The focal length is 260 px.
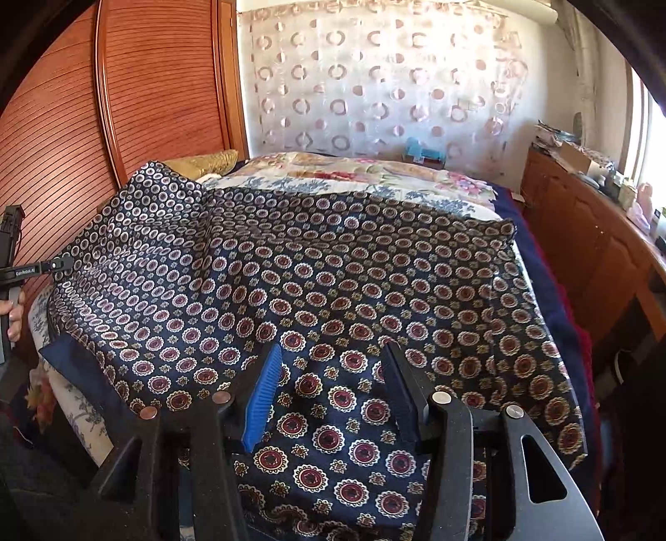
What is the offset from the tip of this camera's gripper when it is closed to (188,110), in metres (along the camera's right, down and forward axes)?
(-0.692, -0.917, 0.800)

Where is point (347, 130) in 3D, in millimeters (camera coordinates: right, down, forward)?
(143, -1353, 1945)

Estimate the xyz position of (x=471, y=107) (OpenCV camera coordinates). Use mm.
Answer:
(1089, -1415, 1466)

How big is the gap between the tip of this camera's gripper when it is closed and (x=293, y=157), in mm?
1640

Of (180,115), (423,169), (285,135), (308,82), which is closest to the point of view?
(180,115)

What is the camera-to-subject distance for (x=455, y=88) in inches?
55.41

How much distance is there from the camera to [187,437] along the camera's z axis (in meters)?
0.063

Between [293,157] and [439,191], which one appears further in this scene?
[293,157]

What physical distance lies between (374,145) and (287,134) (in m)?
0.800

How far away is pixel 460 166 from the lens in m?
1.828

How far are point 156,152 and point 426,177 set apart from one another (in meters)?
1.361

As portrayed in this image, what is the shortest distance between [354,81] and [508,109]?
1248 mm

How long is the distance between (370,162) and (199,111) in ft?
3.345

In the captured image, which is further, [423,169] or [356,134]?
[356,134]

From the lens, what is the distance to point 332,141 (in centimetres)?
205.0

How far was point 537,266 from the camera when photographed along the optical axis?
2.488 ft

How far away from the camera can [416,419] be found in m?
0.070

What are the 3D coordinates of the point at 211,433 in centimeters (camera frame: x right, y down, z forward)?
(-3.3, 4.0, 6.1)

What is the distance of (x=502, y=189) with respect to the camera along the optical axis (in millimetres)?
1304

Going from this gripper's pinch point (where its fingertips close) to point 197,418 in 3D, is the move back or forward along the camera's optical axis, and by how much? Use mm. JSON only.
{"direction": "back", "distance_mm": 63}

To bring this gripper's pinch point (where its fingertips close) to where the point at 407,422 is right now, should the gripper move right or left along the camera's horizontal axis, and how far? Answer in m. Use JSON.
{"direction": "right", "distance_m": 0.023}

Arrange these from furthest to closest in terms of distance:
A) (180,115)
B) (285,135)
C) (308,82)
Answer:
(285,135) → (308,82) → (180,115)

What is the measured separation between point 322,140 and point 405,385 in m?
2.401

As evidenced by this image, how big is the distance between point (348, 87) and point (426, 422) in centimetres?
231.9

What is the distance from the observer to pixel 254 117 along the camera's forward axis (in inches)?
80.63

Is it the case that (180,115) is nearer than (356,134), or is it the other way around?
(180,115)

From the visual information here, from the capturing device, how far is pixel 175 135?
0.924 metres
